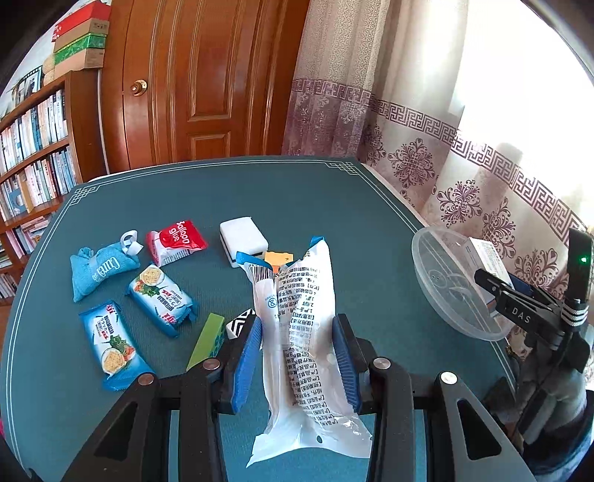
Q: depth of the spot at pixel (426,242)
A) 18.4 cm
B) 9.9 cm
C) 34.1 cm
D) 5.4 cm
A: C
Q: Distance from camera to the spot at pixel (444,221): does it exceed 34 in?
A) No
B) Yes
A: A
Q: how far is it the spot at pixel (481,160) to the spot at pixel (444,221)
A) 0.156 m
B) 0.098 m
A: A
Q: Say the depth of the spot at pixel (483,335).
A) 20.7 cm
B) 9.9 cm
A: A
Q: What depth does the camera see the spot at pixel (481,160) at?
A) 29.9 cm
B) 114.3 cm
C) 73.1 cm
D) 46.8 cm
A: A
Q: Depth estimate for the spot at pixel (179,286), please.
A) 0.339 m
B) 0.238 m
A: B
